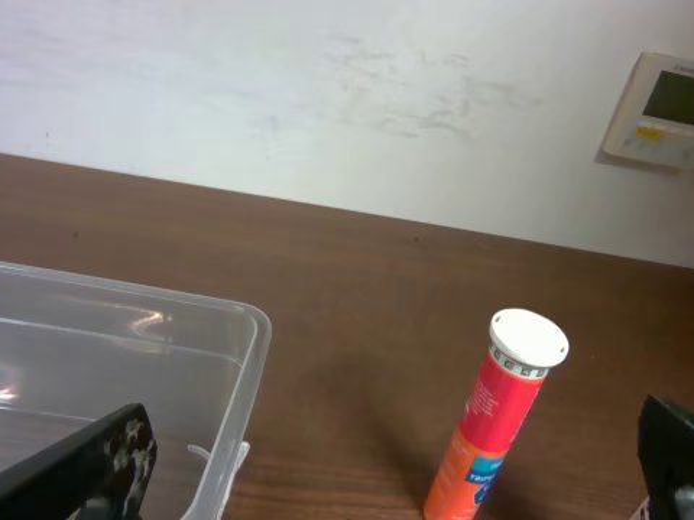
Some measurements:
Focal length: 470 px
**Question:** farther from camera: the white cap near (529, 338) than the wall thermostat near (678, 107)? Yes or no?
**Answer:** No

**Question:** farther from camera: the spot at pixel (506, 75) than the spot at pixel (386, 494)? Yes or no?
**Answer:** Yes

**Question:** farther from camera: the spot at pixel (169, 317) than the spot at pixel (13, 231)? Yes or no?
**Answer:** No

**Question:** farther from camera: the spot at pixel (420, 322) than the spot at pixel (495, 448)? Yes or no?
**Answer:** Yes

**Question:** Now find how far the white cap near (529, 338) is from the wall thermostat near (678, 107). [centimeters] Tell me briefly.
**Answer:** About 55.8cm.

